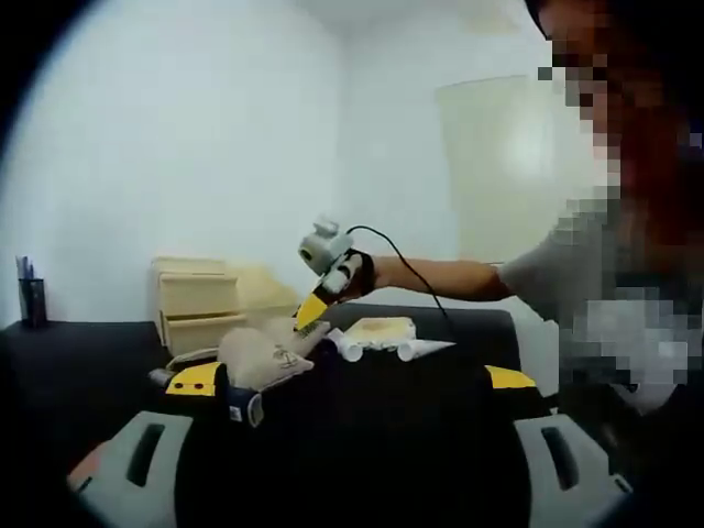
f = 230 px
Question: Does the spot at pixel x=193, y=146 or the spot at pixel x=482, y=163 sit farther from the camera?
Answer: the spot at pixel x=482, y=163

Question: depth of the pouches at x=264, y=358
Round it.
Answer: 20 cm

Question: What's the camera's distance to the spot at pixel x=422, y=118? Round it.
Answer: 77 cm

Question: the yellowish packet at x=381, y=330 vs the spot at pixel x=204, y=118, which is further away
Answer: the spot at pixel x=204, y=118

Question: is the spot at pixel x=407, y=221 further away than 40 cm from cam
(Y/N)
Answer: Y

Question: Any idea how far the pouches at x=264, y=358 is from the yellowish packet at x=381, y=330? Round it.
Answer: 24 cm

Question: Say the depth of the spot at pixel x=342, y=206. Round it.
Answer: 99 cm

